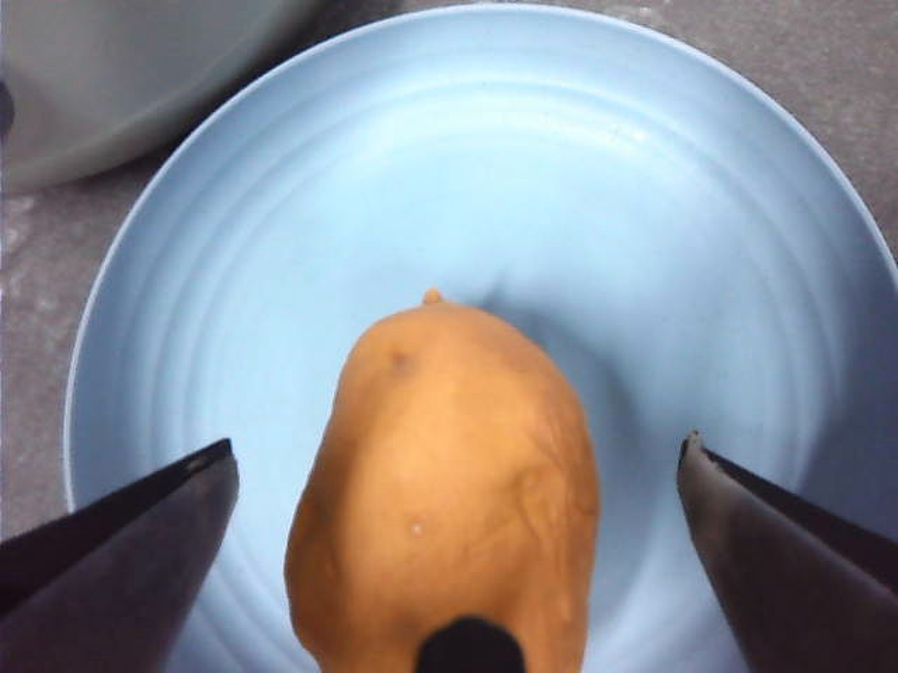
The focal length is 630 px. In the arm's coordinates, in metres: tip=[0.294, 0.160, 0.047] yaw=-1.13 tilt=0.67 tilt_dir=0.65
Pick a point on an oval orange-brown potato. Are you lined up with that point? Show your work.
Oval orange-brown potato: at (449, 464)
Where the gripper would land if lowered straight down: (459, 456)
Offset right in the picture ≈ 0.002 m
Offset up in the picture ≈ -0.003 m
Picture right, in the arm's axes = (cos(yaw), sin(yaw)) = (cos(-1.13), sin(-1.13)) = (0.427, -0.904)
Picture up, in the arm's axes = (-sin(yaw), cos(yaw)) = (0.904, 0.427)
Move = offset right · picture right + offset up · picture up = 0.002 · (0.427, -0.904) + (-0.003) · (0.904, 0.427) = (-0.002, -0.003) m
Target = tip + move = (0.294, 0.160) + (-0.002, -0.003) = (0.292, 0.157) m
Length of the move = √((-0.002)² + (-0.003)²) = 0.004 m
Lined up (within 0.02 m)? 0.004 < 0.02, so yes
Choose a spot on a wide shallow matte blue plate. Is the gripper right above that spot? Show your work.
Wide shallow matte blue plate: at (463, 168)
Where the gripper would land if lowered straight down: (459, 456)
Offset right in the picture ≈ -0.004 m
Offset up in the picture ≈ 0.085 m
Picture right, in the arm's axes = (cos(yaw), sin(yaw)) = (cos(-1.13), sin(-1.13)) = (0.427, -0.904)
Picture up, in the arm's axes = (-sin(yaw), cos(yaw)) = (0.904, 0.427)
Move = offset right · picture right + offset up · picture up = -0.004 · (0.427, -0.904) + 0.085 · (0.904, 0.427) = (0.075, 0.040) m
Target = tip + move = (0.294, 0.160) + (0.075, 0.040) = (0.369, 0.200) m
Length of the move = √(0.075² + 0.040²) = 0.085 m
Lined up (within 0.02 m)? 0.085 ≥ 0.02, so no
